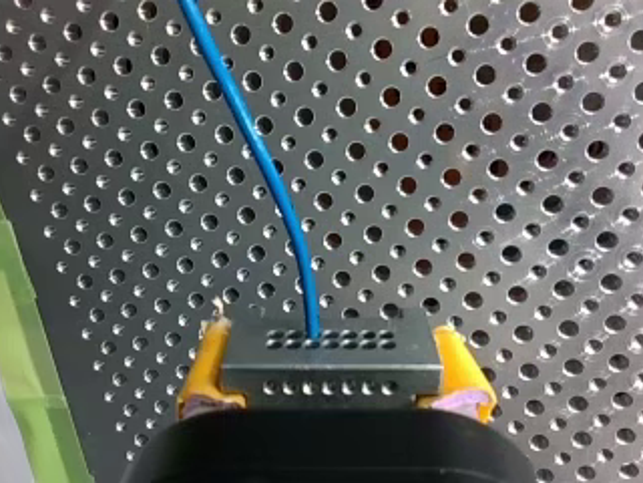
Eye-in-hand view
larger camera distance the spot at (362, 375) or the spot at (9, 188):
spot at (9, 188)
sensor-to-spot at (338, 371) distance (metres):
0.10
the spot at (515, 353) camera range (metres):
0.29
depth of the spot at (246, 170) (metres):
0.29
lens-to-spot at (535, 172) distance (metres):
0.27
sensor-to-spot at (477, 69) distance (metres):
0.26
